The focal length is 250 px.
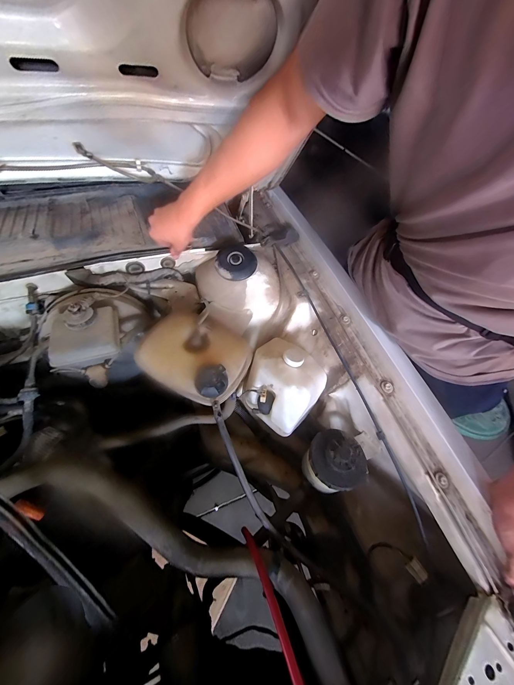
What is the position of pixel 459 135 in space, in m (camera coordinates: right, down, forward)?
(0.176, -0.180, 0.220)

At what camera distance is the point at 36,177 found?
0.506 meters

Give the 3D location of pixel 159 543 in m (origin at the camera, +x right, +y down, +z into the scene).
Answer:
(-0.157, 0.325, 0.408)

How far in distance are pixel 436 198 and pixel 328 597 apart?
2.268 feet

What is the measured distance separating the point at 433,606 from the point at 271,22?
0.881 m

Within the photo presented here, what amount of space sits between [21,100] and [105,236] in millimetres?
253

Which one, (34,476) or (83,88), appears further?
(34,476)

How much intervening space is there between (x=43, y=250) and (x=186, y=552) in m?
0.647

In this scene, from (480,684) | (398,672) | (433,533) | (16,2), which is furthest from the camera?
(433,533)

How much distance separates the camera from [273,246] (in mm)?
684

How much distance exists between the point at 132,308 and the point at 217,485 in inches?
36.39

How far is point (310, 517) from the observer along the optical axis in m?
0.612

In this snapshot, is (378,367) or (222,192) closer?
(222,192)

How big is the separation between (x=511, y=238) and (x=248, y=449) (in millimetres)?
668

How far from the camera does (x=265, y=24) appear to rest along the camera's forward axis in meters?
0.323

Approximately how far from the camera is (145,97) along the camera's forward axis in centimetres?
37.3

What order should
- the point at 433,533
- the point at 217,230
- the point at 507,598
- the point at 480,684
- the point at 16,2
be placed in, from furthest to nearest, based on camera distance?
1. the point at 217,230
2. the point at 433,533
3. the point at 507,598
4. the point at 480,684
5. the point at 16,2

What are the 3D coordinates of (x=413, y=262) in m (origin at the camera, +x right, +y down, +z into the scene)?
(0.238, -0.122, 0.384)

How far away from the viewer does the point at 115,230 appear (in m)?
0.591

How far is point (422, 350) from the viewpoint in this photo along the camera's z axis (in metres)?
0.442

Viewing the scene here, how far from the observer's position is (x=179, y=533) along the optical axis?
42.6 cm

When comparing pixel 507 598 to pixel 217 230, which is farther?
pixel 217 230

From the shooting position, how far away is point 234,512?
3.470 ft
